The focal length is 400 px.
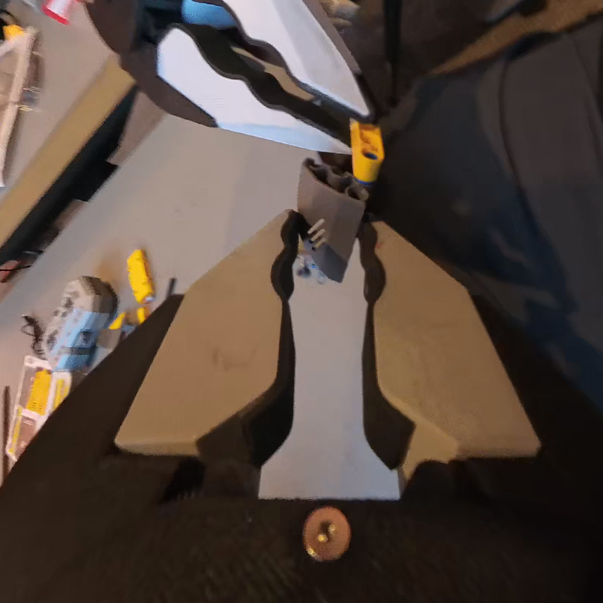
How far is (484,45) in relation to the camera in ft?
2.92

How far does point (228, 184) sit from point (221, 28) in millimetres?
211

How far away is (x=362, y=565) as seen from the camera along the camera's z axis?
2.01 inches

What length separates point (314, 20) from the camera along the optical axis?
4.48 inches

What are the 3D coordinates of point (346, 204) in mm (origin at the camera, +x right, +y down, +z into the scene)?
(14, -29, 113)

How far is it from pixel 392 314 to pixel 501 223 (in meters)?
0.26

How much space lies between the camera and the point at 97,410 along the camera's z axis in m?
0.07

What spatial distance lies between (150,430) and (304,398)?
236mm

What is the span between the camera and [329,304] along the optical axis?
0.968 ft

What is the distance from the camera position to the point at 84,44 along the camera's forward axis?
42.6 cm

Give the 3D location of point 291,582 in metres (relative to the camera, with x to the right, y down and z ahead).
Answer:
(-0.001, 0.031, 0.050)

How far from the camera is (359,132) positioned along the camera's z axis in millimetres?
118

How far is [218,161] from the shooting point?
391 mm

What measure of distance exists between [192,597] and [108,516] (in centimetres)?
1.8

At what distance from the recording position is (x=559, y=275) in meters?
0.27

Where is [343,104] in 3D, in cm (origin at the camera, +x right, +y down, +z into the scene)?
(1.4, -6.3, 11.8)
